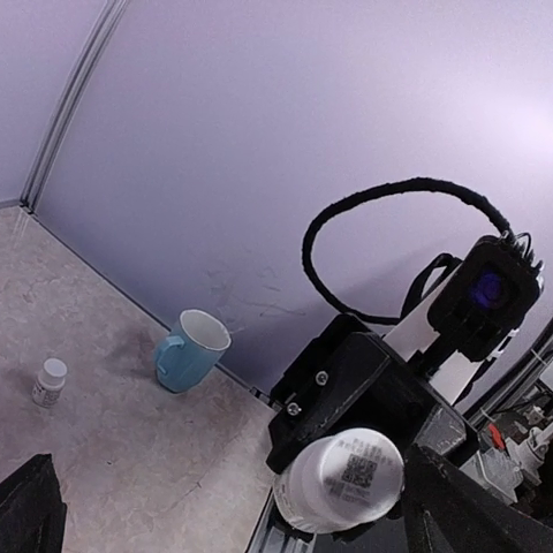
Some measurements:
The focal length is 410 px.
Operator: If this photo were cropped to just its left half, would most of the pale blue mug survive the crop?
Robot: Yes
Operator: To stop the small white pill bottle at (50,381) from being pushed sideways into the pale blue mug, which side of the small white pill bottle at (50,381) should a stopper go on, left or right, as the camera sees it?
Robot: Right
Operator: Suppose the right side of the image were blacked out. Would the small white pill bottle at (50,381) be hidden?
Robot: No
